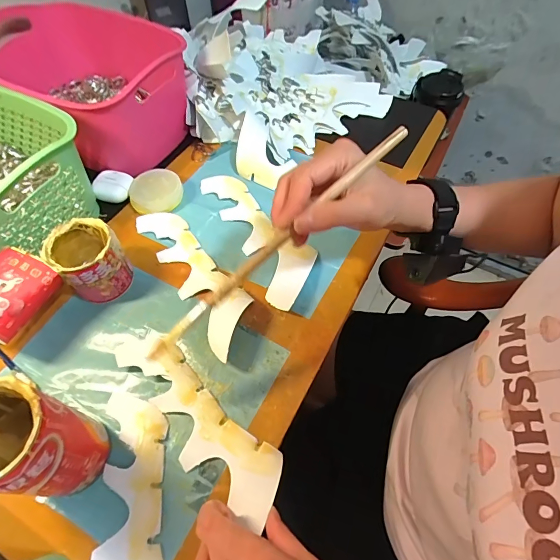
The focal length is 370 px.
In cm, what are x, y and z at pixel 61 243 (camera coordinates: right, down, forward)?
(-23.0, -3.8, 39.0)

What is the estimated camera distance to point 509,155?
1.061m

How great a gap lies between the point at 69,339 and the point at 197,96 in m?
0.371

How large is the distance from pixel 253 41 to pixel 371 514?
75.6 cm

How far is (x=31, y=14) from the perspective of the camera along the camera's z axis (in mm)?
505

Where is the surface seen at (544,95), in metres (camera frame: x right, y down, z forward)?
(0.615, -0.428, 0.861)

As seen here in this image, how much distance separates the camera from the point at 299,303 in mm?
418

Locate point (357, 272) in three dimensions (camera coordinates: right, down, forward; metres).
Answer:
(0.092, -0.009, 0.441)

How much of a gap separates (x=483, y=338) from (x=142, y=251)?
378 millimetres

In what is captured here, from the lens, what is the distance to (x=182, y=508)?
1.031 ft

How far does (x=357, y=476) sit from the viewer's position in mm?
533

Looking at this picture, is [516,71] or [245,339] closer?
[245,339]

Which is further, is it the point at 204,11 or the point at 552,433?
the point at 204,11

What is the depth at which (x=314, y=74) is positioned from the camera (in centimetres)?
64.8

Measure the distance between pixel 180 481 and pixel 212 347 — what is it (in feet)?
0.404

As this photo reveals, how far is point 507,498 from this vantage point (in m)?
0.208

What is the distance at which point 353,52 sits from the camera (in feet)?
2.620

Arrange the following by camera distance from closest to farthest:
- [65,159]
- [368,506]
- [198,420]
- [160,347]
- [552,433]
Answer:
[552,433] < [160,347] < [198,420] < [65,159] < [368,506]

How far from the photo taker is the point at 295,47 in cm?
66.8

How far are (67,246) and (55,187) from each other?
6.2 centimetres

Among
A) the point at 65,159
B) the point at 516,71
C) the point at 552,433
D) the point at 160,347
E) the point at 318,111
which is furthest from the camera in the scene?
the point at 516,71

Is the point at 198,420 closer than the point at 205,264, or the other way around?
the point at 198,420

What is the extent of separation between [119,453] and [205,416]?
82 mm
